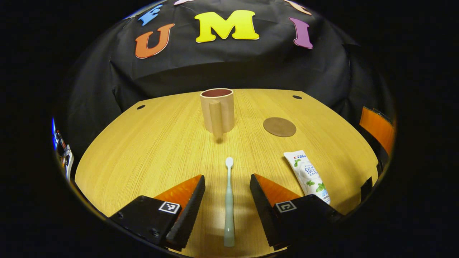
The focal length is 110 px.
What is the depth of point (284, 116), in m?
0.312
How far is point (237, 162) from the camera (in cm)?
18.8
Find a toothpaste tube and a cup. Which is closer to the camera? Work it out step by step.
Toothpaste tube: pixel (308, 177), depth ~ 12.4 cm
Cup: pixel (217, 99), depth ~ 20.1 cm
Compare the depths: 12.4 < 20.1
Closer to the camera: toothpaste tube
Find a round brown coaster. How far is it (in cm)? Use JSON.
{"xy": [278, 125], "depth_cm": 26.9}
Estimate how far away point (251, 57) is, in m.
0.455
